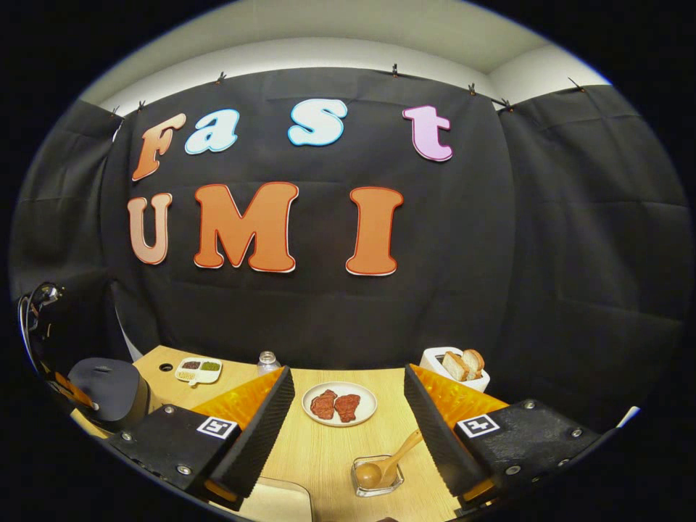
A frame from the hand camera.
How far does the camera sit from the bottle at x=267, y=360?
around 462 mm
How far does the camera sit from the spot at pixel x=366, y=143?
around 647 mm
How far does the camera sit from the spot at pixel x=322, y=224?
around 672 mm
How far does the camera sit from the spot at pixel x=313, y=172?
around 646 mm
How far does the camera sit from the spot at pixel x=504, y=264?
around 740 mm
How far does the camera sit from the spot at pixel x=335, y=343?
around 728 mm
